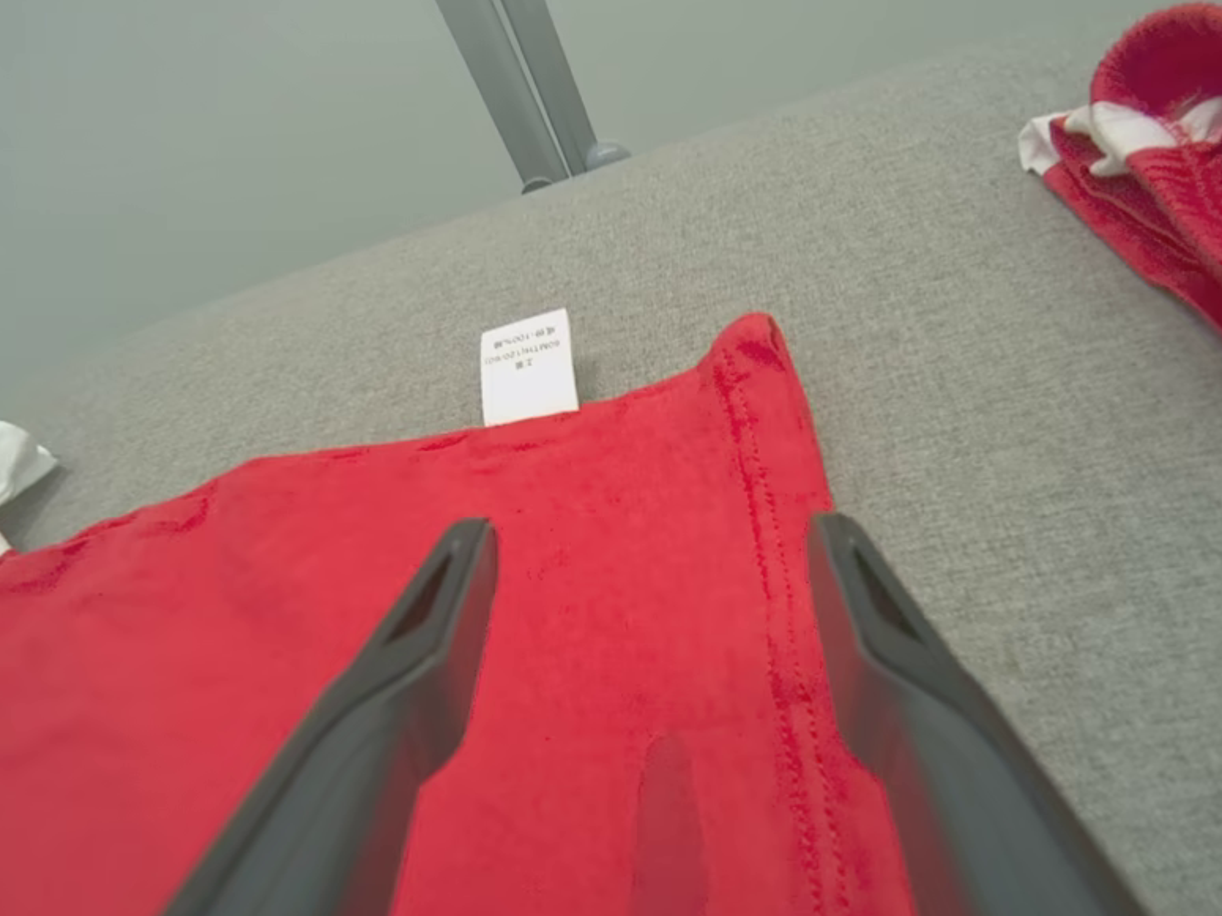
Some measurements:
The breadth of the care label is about 1.0 in.
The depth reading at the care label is 8.5 in.
